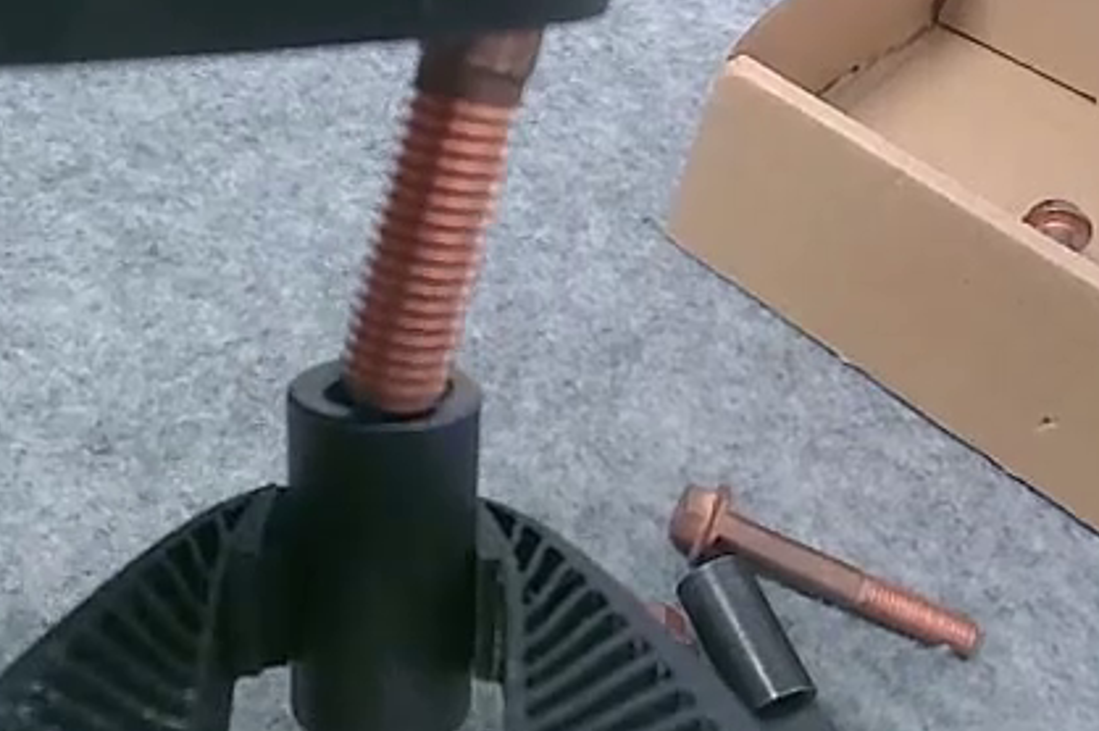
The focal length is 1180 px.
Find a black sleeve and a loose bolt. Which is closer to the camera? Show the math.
Black sleeve: at (379, 561), depth ≈ 11.6 cm
Loose bolt: at (821, 577), depth ≈ 28.3 cm
Compare the depths: 11.6 < 28.3
Closer: black sleeve
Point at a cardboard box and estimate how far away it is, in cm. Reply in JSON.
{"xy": [950, 311], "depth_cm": 30.8}
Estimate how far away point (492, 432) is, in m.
0.309
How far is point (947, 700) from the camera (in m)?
0.277
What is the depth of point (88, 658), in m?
0.097
